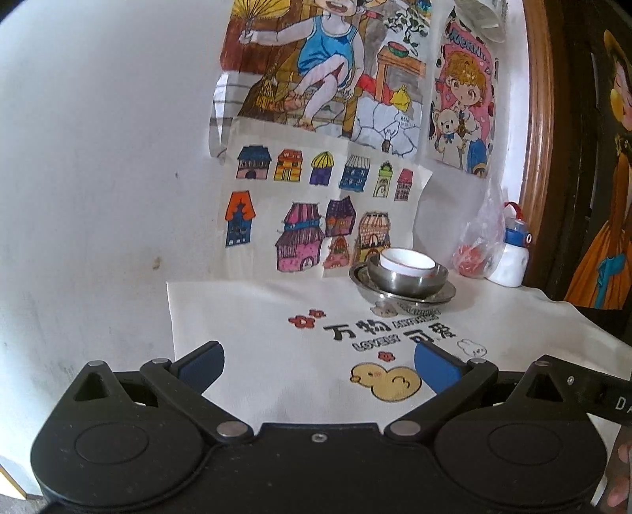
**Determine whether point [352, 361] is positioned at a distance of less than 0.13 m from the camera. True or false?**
False

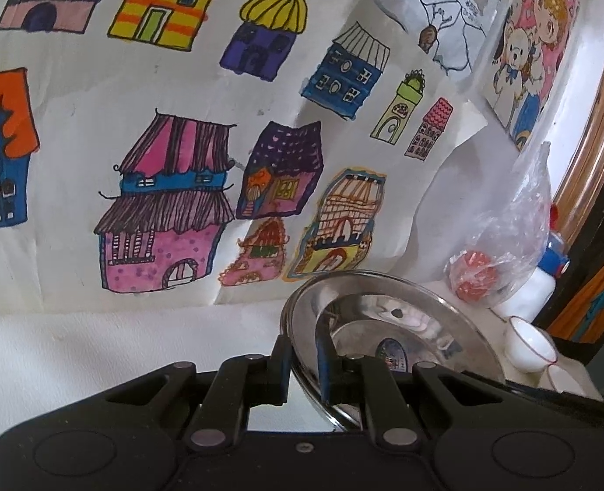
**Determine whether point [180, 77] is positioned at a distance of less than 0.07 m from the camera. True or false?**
False

